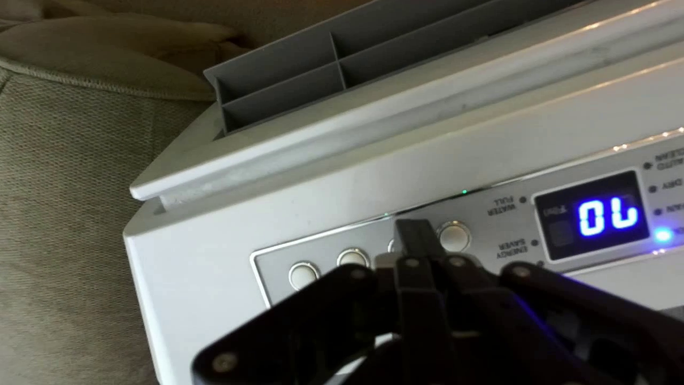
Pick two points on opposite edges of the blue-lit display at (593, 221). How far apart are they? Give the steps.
Physical size ≈ 3.0 cm
Edges: (584, 183), (600, 248)
Apparent size = sqrt((600 - 584)^2 + (248 - 183)^2) = 67 px
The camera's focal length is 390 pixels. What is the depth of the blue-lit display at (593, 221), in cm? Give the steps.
Depth = focal length * physical size / apparent size = 390 * 3.0 / 67 = 17.5 cm
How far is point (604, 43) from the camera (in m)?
0.16
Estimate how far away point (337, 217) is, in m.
0.19
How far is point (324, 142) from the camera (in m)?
0.19
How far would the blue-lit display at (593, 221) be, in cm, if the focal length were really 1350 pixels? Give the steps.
Depth = focal length * physical size / apparent size = 1350 * 3.0 / 67 = 60.4 cm
